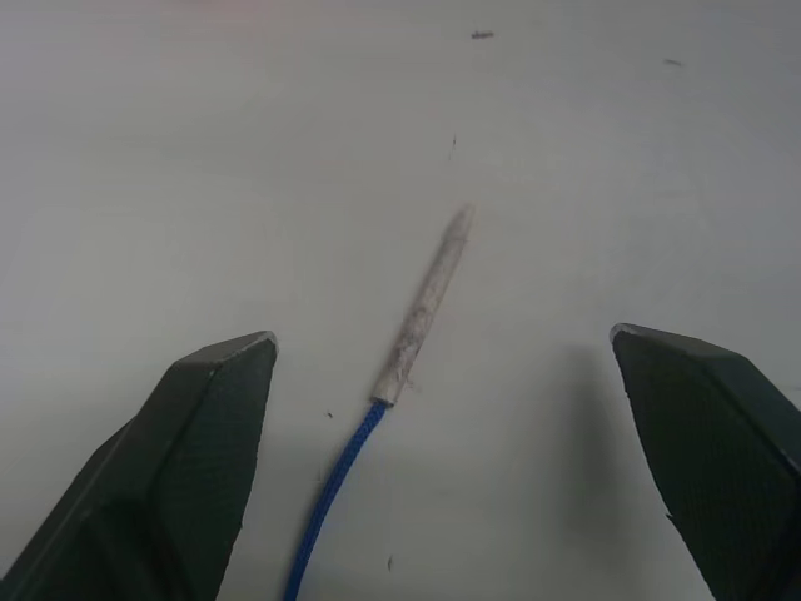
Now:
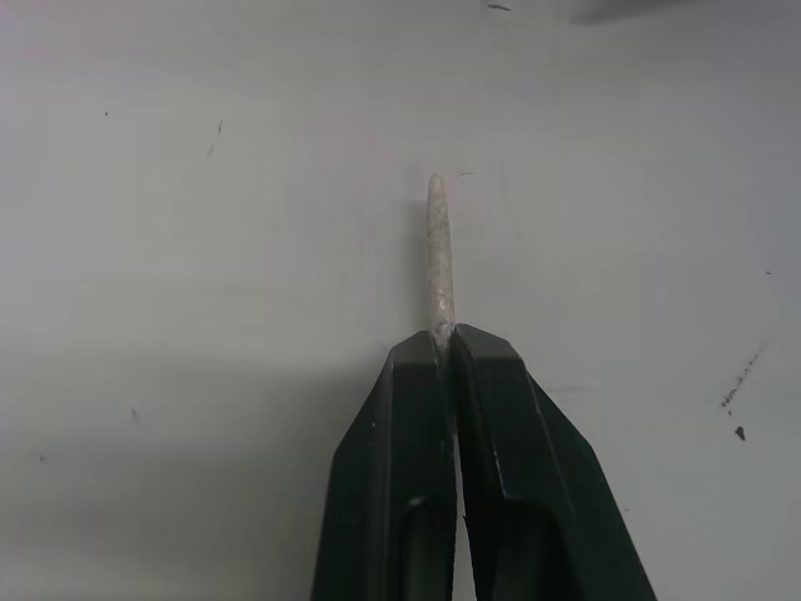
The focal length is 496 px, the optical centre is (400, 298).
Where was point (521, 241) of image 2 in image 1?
[734, 236]
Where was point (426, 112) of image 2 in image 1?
[629, 127]
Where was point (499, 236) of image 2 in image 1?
[714, 231]
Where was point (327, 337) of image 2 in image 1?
[576, 307]
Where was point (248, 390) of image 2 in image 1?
[512, 348]
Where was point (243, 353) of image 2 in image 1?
[502, 316]
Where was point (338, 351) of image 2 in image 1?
[589, 319]
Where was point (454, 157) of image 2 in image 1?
[661, 165]
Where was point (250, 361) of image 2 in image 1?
[510, 323]
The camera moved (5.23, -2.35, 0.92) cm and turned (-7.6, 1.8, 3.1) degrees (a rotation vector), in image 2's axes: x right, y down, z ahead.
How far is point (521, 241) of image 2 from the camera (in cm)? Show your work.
Same point in image 1: (734, 236)
Lens distortion: small
Without the rotation = (734, 236) rotated by (7.6, -1.8, -3.1) degrees = (715, 152)
Shift in x = 715 − 521 = 194 px
Pixels from centre = 715 − 400 = 315 px
Depth = (focal length × move right − pixels from centre × move ahead) ÷ shift = (496 × 5.23 − 315 × 0.92) ÷ 194 = (2594.08 − 289.8) ÷ 194 = 2304.28 ÷ 194 = 11.9 cm
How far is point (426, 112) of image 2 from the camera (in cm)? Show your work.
Same point in image 1: (629, 127)
Lens distortion: small
Without the rotation = (629, 127) rotated by (7.6, -1.8, -3.1) degrees = (611, 40)
Shift in x = 611 − 426 = 185 px
Pixels from centre = 611 − 400 = 211 px
Depth = (focal length × move right − pixels from centre × move ahead) ÷ shift = (496 × 5.23 − 211 × 0.92) ÷ 185 = (2594.08 − 194.12) ÷ 185 = 2399.96 ÷ 185 = 13.0 cm
